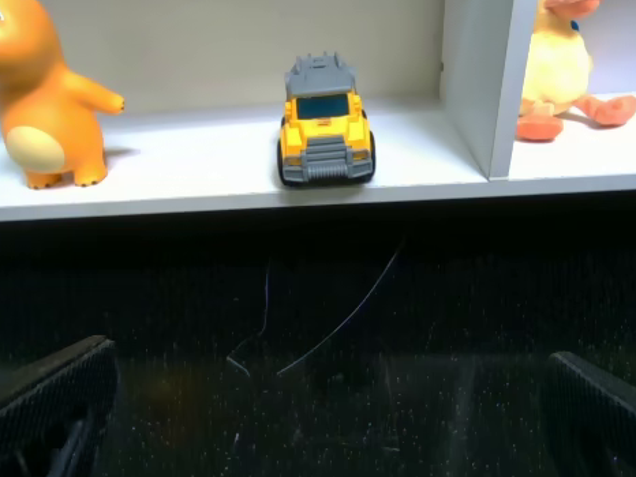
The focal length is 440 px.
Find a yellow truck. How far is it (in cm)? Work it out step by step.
Location: (325, 149)
Edges: (282, 121), (366, 116)
Size in the image = sqrt((366 - 282)^2 + (121 - 116)^2) = 84 px
True size ≈ 5.3 cm
Depth = focal length * true size / size in the image = 440 * 5.3 / 84 = 27.8 cm
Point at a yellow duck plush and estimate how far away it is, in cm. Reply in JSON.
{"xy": [558, 59], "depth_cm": 32.0}
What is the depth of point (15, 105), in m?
0.298
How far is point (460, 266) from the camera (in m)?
0.361
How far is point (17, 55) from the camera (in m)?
0.275
